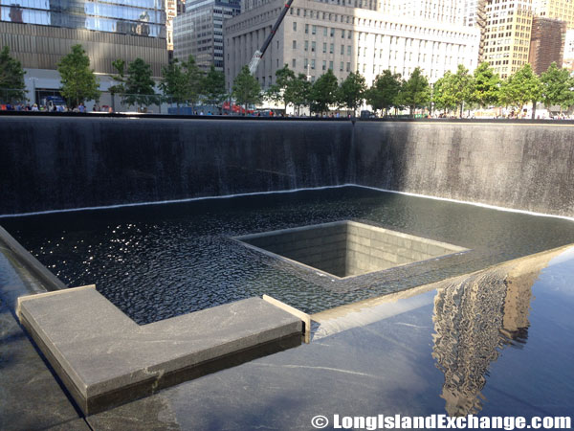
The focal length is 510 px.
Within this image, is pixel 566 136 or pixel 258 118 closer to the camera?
pixel 566 136

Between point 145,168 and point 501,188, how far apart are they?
48.9ft

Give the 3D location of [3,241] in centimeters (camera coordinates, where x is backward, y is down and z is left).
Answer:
(-986, 51, 553)

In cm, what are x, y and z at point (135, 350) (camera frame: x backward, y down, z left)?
(-471, 125, 141)

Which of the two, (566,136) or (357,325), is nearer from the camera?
(357,325)

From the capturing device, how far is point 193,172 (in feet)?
73.7

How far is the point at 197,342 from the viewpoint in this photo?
16.1ft

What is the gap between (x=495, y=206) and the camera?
2122 centimetres

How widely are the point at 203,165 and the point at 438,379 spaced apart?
759 inches

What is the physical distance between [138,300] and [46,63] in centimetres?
4810

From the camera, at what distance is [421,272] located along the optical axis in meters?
11.7

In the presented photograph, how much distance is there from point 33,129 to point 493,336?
1846cm

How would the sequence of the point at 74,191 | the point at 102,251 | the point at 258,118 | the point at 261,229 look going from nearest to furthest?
the point at 102,251 < the point at 261,229 < the point at 74,191 < the point at 258,118

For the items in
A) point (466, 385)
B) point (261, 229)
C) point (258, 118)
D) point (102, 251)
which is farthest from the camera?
point (258, 118)

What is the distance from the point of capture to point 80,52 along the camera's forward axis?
3631 cm

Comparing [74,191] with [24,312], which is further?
[74,191]

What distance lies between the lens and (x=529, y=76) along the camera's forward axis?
148 feet

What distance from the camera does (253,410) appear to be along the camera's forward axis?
13.4 feet

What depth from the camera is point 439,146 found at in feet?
78.8

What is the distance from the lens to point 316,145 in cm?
2714

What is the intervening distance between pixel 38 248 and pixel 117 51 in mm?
44770

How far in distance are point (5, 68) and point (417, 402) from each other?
137ft

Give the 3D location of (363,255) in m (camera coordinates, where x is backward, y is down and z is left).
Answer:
(-16.34, 1.28, -2.46)
